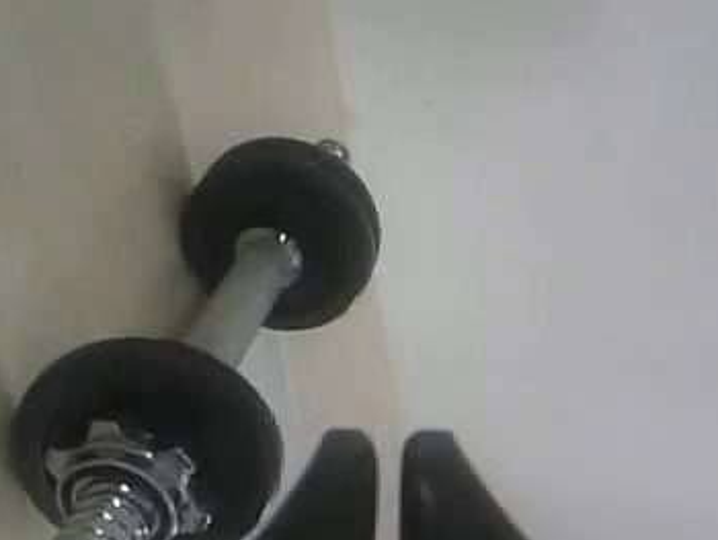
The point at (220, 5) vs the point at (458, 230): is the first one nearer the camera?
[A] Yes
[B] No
A
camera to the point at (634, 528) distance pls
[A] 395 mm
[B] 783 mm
B
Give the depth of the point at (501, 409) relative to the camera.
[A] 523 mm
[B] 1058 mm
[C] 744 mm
C
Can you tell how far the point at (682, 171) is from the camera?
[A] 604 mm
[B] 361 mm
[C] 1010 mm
A
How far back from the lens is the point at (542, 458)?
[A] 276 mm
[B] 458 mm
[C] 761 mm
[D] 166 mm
C
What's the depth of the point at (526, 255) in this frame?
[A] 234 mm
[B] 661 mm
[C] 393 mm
B
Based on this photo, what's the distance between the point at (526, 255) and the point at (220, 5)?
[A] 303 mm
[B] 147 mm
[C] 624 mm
A
